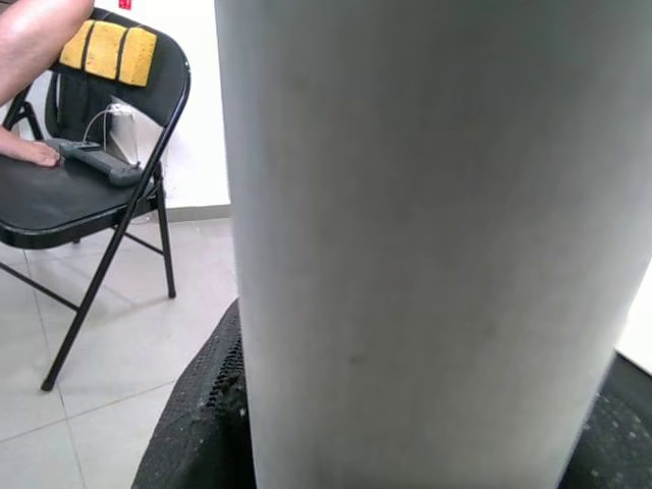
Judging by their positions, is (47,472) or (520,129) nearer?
(520,129)

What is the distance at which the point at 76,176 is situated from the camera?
0.95 metres

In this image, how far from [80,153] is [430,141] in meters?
1.16

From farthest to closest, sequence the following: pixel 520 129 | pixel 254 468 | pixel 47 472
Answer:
pixel 47 472 > pixel 254 468 > pixel 520 129

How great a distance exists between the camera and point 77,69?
91.1 centimetres

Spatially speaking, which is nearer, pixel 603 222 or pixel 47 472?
pixel 603 222

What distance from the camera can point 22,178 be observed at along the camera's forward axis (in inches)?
35.29

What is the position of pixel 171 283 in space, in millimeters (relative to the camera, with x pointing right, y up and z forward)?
(-435, -131, 1205)

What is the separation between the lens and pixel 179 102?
0.92m

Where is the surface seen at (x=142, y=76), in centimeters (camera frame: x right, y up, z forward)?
(-39.5, 35.3, 91.8)

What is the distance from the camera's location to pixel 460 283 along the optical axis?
48 millimetres

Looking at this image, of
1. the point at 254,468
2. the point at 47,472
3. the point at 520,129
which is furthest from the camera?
the point at 47,472

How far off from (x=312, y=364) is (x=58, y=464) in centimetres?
100.3

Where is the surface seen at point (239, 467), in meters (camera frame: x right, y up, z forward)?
(-0.013, -0.035, 0.064)

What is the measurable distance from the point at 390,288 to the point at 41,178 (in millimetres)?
1071

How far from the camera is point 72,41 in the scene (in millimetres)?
894

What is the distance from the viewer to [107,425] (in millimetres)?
896

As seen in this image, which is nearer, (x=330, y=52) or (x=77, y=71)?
(x=330, y=52)

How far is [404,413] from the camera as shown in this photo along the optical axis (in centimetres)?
5.7

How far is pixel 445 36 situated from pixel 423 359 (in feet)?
0.12

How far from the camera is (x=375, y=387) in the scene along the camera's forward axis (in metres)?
0.06

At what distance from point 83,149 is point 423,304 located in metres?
1.18

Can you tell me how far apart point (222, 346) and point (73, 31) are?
1.06 meters
